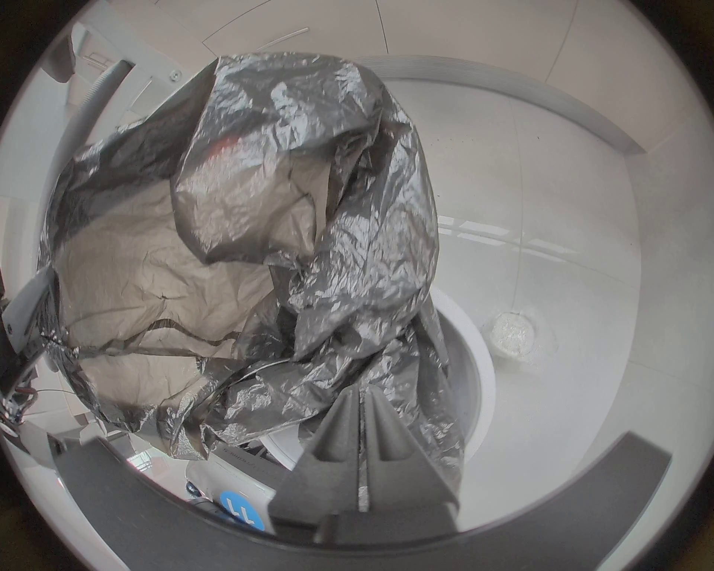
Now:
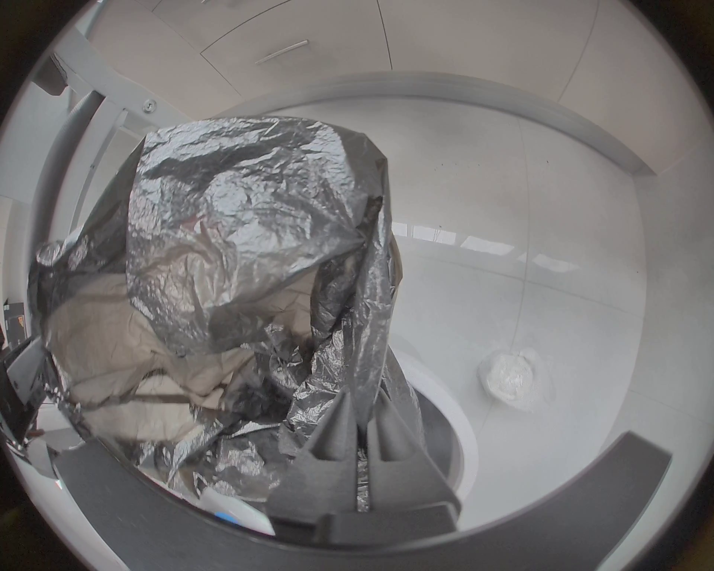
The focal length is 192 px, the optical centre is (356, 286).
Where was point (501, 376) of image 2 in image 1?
[504, 332]
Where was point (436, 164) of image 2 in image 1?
[432, 141]
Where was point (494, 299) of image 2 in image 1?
[492, 263]
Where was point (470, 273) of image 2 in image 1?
[468, 239]
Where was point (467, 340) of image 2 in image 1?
[469, 303]
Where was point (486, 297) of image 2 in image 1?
[485, 262]
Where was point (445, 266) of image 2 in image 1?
[445, 233]
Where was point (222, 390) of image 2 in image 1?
[234, 340]
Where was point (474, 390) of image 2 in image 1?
hidden
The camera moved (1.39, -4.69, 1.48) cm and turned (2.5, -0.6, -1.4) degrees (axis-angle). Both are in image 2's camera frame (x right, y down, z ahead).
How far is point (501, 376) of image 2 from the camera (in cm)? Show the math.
Same point in image 1: (504, 332)
Lens distortion: too large to triangulate
Estimated depth ≈ 23.6 cm
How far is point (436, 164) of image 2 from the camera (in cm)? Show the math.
Same point in image 1: (432, 141)
Lens distortion: too large to triangulate
Estimated depth ≈ 35.7 cm
